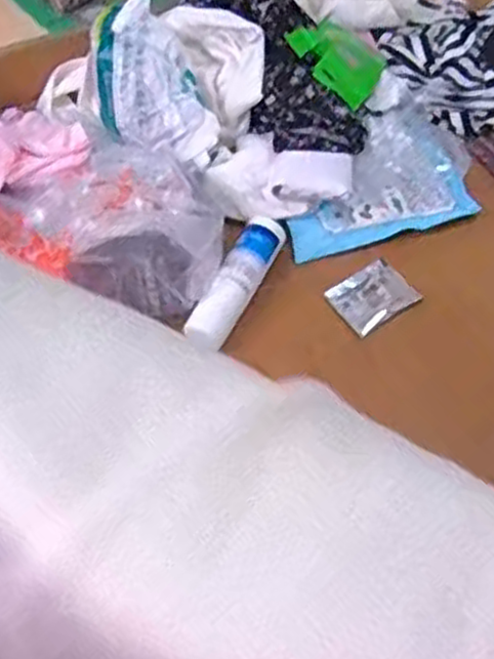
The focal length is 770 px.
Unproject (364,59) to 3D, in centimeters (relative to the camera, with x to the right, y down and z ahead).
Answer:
(12.2, -28.2, 80.9)

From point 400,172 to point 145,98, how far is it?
271 millimetres

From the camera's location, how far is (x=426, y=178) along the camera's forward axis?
79.4cm

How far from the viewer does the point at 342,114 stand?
2.563 feet

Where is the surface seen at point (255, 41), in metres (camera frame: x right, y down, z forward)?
(0.009, -0.297, 0.794)

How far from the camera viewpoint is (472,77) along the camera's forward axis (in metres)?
0.850

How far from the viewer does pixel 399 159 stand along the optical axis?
787 mm

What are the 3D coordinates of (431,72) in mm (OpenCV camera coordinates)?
(205, -286, 863)

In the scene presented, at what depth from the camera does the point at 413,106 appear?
2.811 feet

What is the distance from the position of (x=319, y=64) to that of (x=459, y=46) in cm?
18.9

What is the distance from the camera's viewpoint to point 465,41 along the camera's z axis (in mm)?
877

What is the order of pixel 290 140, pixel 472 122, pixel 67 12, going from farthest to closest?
pixel 67 12 > pixel 472 122 > pixel 290 140

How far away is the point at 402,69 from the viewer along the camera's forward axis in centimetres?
87.9

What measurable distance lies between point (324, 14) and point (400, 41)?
0.312 feet

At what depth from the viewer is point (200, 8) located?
0.790 meters

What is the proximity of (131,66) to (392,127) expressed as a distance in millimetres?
273

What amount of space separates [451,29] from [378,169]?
0.770 ft

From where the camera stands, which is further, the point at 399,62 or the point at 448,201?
the point at 399,62

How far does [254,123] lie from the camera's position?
31.60 inches

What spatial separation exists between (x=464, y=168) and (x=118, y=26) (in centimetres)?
38.6

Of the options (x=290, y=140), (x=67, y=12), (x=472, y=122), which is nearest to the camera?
(x=290, y=140)

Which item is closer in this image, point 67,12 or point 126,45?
point 126,45

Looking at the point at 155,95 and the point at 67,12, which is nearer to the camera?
the point at 155,95
